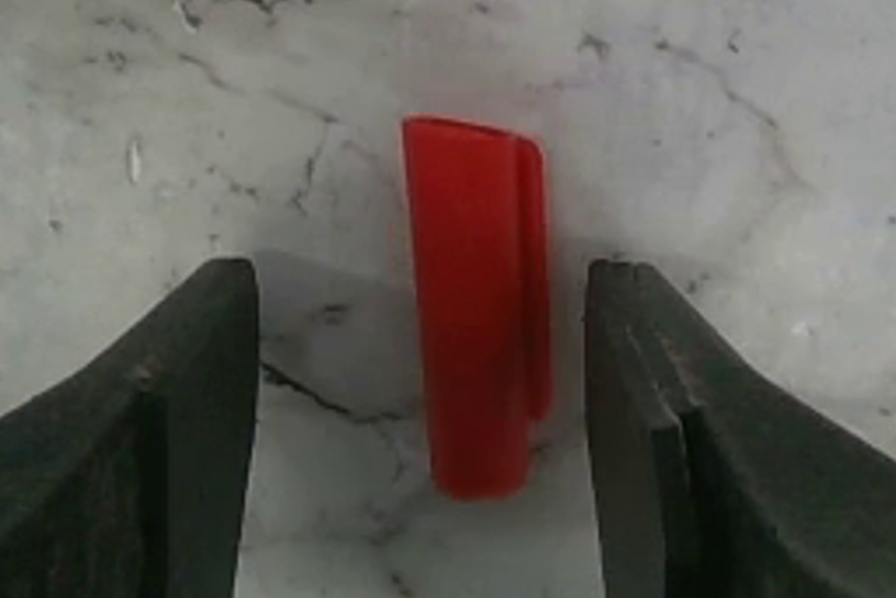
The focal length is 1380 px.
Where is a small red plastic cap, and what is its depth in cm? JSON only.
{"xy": [474, 180], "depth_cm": 14.5}
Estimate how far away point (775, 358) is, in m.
0.16
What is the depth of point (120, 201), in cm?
15.2
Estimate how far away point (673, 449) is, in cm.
9.3
